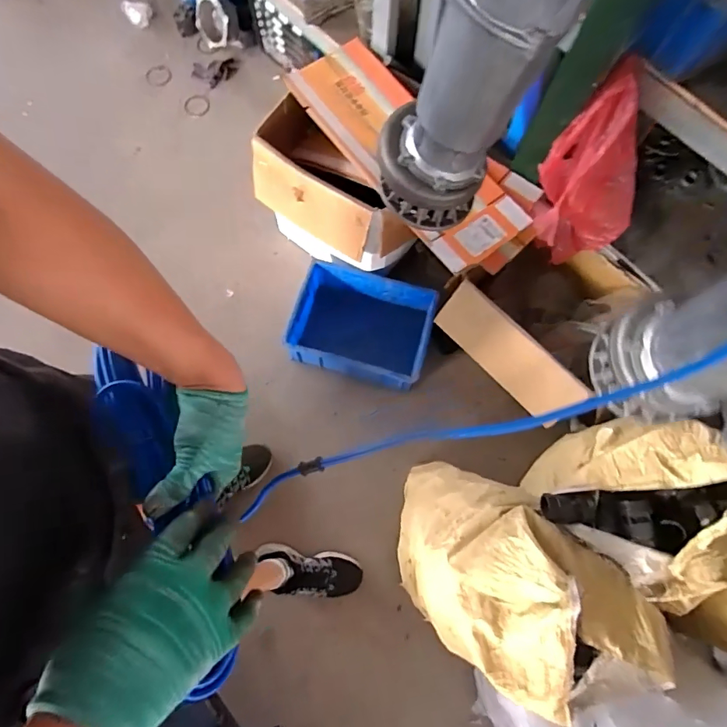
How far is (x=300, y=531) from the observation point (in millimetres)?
1350

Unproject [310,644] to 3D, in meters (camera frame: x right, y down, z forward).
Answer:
(-0.160, 0.857, 1.359)

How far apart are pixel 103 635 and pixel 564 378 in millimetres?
1083

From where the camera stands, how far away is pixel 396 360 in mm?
1302

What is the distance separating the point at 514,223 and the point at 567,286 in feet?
1.030

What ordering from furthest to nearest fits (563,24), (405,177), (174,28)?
(174,28) → (405,177) → (563,24)

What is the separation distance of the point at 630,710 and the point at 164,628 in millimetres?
947

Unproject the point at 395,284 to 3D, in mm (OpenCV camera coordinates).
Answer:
(99, -241, 1362)

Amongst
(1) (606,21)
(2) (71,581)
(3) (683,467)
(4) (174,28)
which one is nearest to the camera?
(2) (71,581)

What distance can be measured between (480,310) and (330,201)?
47.8 centimetres

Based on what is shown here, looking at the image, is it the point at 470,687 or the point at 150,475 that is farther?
the point at 470,687

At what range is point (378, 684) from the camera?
127.3 centimetres

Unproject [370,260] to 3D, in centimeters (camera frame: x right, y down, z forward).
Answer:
(2.1, -29.8, 129.2)

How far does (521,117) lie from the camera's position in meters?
0.998

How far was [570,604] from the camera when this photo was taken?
73.5 cm

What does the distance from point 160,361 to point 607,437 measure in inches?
35.53

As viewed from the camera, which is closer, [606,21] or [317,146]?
[606,21]

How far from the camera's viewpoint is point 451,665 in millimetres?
1258

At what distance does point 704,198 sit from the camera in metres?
1.164

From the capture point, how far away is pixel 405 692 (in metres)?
1.243

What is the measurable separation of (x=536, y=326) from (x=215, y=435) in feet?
3.658

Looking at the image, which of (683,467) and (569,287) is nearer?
(683,467)

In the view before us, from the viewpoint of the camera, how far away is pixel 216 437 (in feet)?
1.353
